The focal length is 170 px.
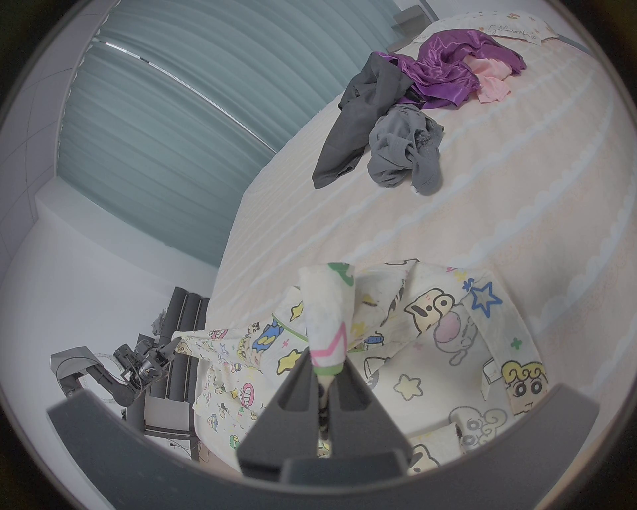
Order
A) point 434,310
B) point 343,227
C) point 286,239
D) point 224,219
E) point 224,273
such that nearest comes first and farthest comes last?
point 434,310
point 343,227
point 286,239
point 224,273
point 224,219

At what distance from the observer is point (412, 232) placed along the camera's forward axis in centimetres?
17.4

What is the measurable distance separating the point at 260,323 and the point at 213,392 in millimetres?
191

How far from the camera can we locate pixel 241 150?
122.4cm

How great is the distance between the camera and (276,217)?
1.561 ft

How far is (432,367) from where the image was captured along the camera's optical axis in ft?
0.350

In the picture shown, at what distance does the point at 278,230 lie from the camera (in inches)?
16.76

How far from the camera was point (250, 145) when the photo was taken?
120.5 cm

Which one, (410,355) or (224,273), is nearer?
(410,355)

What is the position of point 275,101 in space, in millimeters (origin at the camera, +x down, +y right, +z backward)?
(-1145, -321, -991)

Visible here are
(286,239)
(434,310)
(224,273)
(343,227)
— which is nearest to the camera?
(434,310)

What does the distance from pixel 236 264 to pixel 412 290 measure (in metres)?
0.564

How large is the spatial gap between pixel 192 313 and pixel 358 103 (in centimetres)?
218.2

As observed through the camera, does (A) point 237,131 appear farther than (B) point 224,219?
No

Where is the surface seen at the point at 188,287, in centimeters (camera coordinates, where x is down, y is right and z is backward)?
(38.2, -156.2, -174.1)

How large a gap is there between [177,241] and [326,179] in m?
2.237

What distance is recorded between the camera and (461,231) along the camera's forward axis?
13.4 centimetres

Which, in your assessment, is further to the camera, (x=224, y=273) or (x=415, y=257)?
(x=224, y=273)

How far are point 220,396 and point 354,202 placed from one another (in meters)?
0.422

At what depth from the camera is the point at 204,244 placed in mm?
1901

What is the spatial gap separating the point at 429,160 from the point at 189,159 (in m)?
1.785

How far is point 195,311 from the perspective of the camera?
1624 mm

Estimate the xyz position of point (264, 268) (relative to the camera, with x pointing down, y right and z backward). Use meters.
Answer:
(0.030, -0.126, -0.386)
